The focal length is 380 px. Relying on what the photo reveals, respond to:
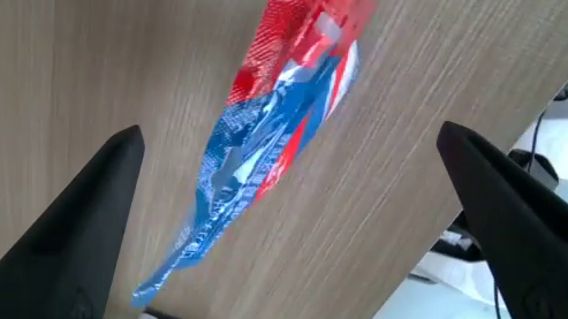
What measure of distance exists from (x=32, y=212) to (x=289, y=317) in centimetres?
29.6

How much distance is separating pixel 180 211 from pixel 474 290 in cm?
93.1

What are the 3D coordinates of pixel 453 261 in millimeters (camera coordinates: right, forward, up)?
(430, 989, -262)

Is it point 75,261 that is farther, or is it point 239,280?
point 239,280

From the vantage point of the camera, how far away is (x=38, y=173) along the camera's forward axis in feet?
1.174

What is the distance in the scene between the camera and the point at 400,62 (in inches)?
10.87

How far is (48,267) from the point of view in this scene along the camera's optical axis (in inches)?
2.79

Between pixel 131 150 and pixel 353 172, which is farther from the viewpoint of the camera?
pixel 353 172

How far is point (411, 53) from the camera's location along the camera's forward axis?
272 millimetres

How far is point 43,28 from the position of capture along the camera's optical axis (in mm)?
290

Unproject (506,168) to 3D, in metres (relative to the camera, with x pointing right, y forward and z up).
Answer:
(0.058, 0.102, -0.002)

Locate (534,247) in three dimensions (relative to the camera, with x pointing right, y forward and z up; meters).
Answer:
(0.053, 0.084, -0.019)

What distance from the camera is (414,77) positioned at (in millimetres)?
280

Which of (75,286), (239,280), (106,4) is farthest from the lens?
(239,280)

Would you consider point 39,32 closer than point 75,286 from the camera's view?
No

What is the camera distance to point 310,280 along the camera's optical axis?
37.9 centimetres

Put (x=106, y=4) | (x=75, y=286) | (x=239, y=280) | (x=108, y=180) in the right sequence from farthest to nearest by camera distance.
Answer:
(x=239, y=280) → (x=106, y=4) → (x=108, y=180) → (x=75, y=286)

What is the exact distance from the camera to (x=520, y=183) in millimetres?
98

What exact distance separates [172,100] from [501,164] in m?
0.258

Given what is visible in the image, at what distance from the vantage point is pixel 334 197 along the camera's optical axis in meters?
0.332

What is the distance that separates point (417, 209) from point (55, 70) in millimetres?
329

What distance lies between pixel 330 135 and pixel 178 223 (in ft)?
0.573

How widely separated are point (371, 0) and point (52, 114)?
284mm
